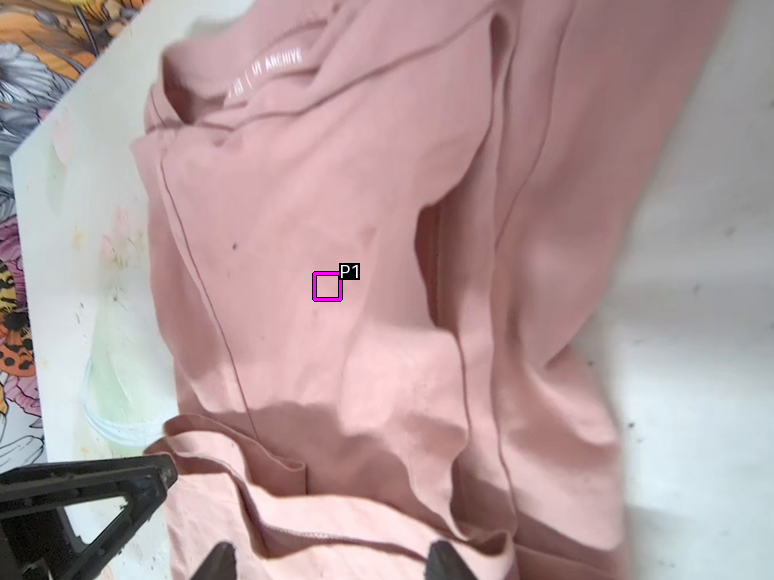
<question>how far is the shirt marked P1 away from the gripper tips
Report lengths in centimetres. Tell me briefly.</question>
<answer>Straight-line range from the fingertips to the shirt marked P1: 10.3cm.</answer>
